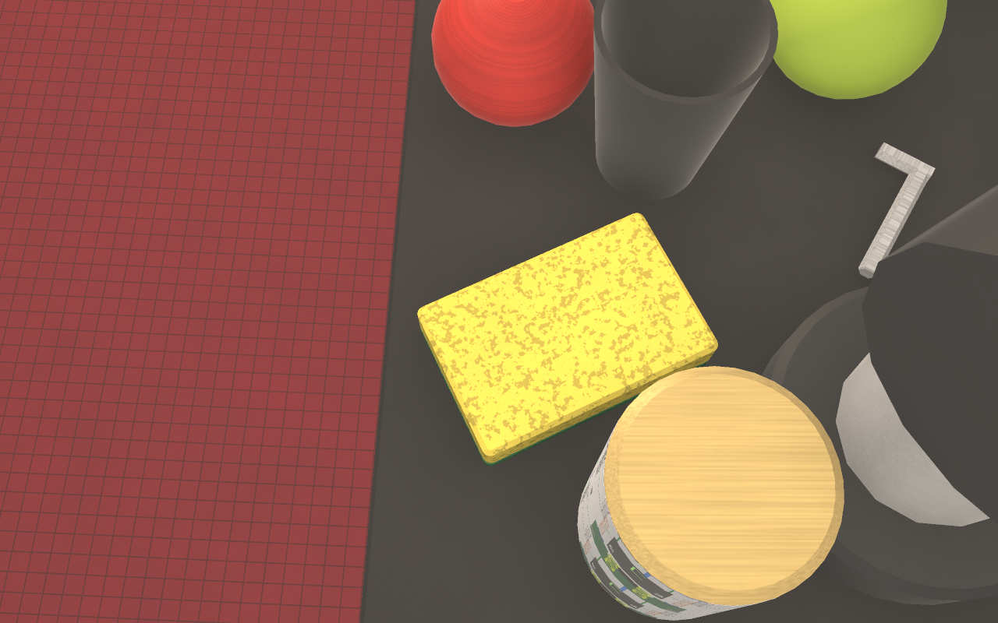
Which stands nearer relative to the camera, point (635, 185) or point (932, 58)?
point (635, 185)

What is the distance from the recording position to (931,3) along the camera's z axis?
0.407 meters

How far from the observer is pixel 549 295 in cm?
40.2

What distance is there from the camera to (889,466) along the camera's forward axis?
33.8cm

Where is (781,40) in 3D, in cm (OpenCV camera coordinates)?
(12.8, -12.3, 43.0)

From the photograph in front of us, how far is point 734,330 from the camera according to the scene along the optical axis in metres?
0.423

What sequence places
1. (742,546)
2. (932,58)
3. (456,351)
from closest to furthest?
(742,546), (456,351), (932,58)

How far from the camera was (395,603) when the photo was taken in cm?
38.2

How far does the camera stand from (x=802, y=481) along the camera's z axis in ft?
0.950

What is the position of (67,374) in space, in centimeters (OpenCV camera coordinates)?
(-48.6, 7.1, 107.0)

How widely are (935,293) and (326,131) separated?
1.023 meters

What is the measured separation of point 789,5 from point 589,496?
238mm

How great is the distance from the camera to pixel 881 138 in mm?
458

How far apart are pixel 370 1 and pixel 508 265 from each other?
0.918 meters

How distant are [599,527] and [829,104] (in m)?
0.260

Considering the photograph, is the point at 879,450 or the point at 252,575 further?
the point at 252,575

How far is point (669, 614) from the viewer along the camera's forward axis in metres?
0.344
